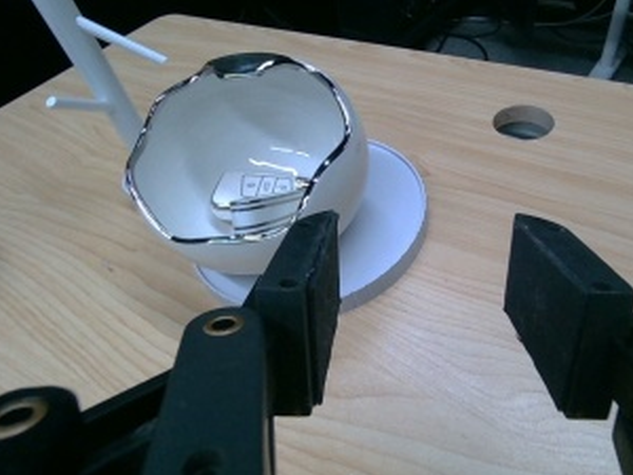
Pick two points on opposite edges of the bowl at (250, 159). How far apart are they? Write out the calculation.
Actual size ≈ 12.6 cm
Edge pixels: (142, 215), (350, 107)
Size in pixels = √((350 − 142)² + (215 − 107)²) = 234 px
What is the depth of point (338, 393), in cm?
24.5
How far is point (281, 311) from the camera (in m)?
0.075
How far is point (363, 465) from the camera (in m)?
0.220
